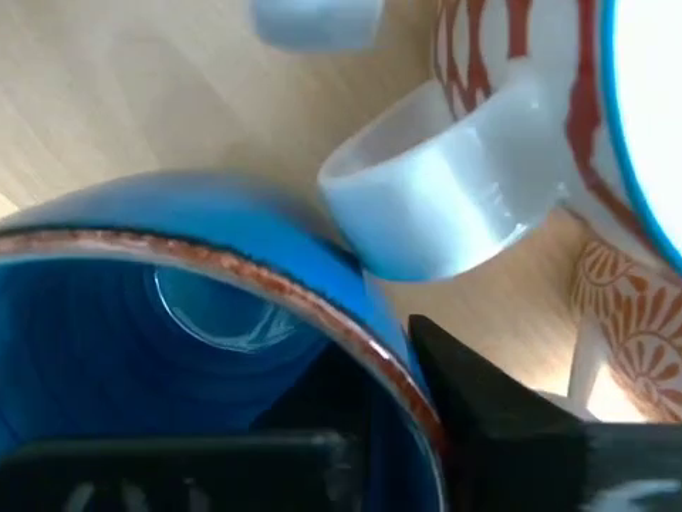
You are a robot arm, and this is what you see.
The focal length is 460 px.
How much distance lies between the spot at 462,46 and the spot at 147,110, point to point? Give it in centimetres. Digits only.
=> 9.8
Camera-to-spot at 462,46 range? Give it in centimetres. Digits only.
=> 8.4
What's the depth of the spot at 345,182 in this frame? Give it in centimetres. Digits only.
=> 6.4
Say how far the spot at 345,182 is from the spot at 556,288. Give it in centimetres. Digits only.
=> 13.3
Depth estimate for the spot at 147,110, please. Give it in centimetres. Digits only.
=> 13.9
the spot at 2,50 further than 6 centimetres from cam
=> yes
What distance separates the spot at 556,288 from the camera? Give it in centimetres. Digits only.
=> 16.9
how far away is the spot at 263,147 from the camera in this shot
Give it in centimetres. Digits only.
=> 14.5
